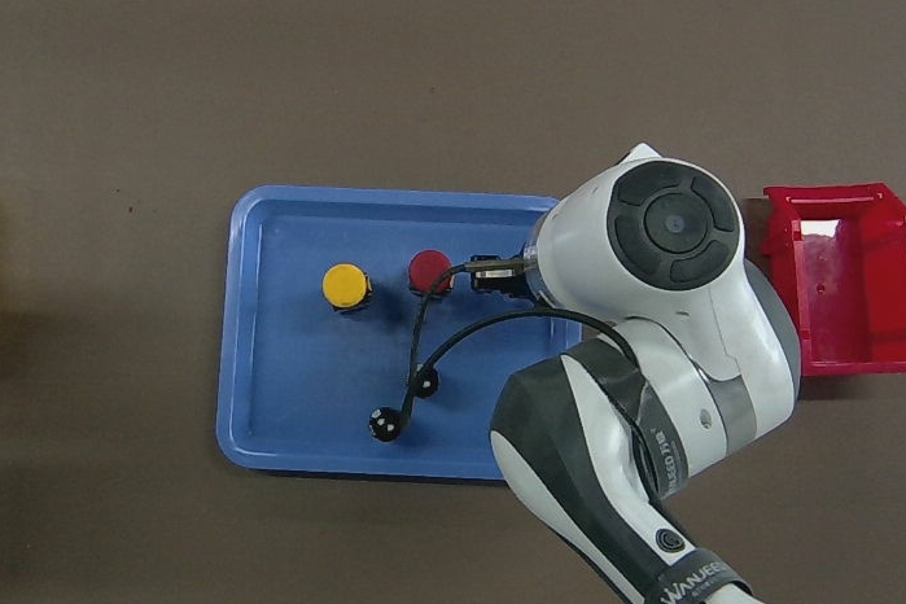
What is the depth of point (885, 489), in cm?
83.8
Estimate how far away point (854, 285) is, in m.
0.851
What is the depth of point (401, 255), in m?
0.858
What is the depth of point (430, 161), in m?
0.875
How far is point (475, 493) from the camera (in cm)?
83.6
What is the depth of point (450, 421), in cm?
83.6
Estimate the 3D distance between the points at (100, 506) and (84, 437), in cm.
6.6
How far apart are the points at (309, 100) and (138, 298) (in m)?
0.255
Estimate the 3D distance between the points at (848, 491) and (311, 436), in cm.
51.0
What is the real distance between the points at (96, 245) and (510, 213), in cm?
40.2
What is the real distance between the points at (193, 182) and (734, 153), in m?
0.535
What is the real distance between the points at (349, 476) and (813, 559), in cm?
43.8
